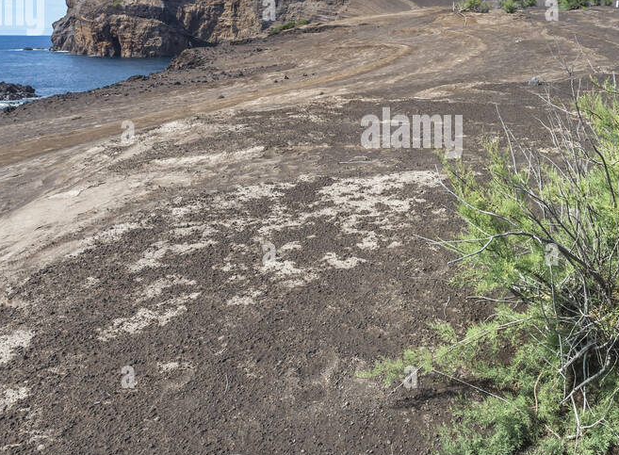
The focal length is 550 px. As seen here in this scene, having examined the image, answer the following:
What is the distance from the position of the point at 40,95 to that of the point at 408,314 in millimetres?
30930

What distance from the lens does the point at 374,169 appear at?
7.39m

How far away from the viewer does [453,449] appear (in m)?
3.07

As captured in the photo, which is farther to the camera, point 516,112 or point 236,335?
point 516,112

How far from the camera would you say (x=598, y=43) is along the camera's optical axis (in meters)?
15.8

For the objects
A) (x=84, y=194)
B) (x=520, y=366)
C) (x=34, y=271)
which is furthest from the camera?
(x=84, y=194)

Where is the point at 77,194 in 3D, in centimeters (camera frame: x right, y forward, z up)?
(-287, 772, 47)

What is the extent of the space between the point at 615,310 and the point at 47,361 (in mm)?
3835

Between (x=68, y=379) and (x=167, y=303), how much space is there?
36.8 inches

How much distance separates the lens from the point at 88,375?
13.7ft

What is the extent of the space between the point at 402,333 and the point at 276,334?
37.2 inches

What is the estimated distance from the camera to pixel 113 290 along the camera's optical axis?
17.0 feet

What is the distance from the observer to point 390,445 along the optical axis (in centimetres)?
325

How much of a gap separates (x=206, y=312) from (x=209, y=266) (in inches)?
30.0

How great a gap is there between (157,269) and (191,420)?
2.05m

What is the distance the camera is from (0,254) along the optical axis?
20.7 feet

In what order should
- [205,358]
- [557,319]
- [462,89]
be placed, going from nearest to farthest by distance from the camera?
[557,319], [205,358], [462,89]

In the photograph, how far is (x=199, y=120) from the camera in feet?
35.0

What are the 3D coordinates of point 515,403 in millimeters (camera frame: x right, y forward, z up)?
(1222, 3164, -1033)

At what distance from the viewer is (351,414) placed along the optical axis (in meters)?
3.52

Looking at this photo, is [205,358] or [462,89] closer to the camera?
[205,358]

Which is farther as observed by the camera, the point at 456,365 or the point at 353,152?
the point at 353,152

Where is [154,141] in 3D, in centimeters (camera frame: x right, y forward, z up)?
(-248, 963, 146)
